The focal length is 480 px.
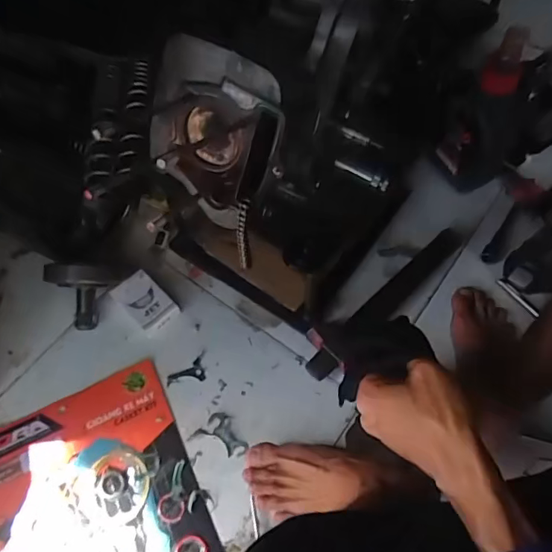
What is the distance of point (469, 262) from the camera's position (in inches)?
29.10

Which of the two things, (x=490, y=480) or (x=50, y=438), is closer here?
(x=490, y=480)

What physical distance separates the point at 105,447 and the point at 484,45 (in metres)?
0.94

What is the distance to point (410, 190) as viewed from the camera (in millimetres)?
804

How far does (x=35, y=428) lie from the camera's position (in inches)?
24.86

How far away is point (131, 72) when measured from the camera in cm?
73.2

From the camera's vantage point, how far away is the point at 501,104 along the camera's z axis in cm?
72.0

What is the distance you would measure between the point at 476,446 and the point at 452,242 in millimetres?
478

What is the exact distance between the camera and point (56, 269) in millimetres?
644

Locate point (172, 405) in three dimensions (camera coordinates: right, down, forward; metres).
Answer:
(-0.138, 0.172, 0.644)

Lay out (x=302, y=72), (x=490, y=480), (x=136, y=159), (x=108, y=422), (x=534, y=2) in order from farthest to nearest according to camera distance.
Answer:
(x=534, y=2) → (x=136, y=159) → (x=108, y=422) → (x=302, y=72) → (x=490, y=480)

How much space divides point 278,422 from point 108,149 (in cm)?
46.6

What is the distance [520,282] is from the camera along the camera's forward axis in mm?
702

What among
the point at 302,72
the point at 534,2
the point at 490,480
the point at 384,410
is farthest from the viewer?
the point at 534,2

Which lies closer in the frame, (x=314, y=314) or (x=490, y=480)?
(x=490, y=480)

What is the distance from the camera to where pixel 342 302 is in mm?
706

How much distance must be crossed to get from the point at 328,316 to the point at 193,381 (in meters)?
0.21

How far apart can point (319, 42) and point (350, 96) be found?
149 millimetres

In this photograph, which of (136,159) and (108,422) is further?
(136,159)

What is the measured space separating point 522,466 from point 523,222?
0.36 meters

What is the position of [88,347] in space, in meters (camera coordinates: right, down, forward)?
(-0.263, 0.100, 0.677)

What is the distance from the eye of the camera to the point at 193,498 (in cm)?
58.6

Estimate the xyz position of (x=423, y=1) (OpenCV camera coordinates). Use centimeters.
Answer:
(28.9, -53.7, 94.4)
